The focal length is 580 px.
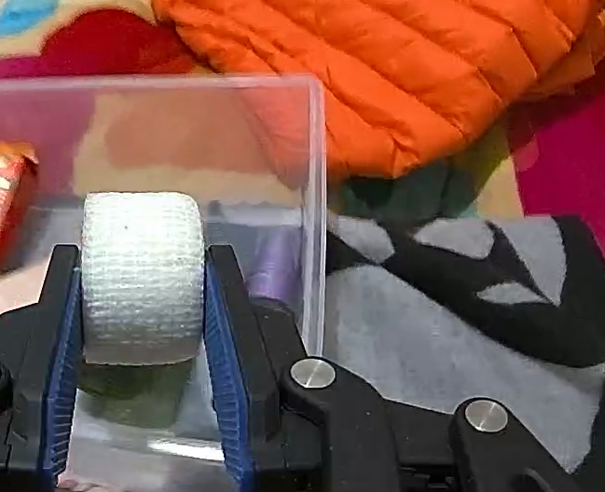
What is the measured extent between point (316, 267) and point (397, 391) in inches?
3.22

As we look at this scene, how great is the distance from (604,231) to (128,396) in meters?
0.39

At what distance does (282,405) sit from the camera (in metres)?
0.09

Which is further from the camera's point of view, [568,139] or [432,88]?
[568,139]

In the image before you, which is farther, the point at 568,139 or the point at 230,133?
the point at 568,139

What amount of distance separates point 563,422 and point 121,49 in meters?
0.47

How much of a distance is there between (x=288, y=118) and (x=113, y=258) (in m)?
0.16

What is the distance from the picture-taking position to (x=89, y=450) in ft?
0.53

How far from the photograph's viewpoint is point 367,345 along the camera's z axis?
9.37 inches

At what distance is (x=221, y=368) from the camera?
0.305 ft

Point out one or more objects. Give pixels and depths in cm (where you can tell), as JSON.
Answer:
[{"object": "clear plastic box", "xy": [120, 88]}, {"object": "white bandage roll", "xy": [144, 280], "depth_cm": 10.8}]

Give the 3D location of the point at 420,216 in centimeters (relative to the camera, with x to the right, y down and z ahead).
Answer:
(10.0, -2.1, 48.1)

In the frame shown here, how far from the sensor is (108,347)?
11.2 centimetres

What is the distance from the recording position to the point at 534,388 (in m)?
0.22

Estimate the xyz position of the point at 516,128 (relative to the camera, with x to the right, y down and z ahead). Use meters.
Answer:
(0.195, -0.093, 0.483)

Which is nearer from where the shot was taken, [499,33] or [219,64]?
[499,33]

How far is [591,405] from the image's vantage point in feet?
0.70

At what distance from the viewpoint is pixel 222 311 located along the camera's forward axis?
102mm
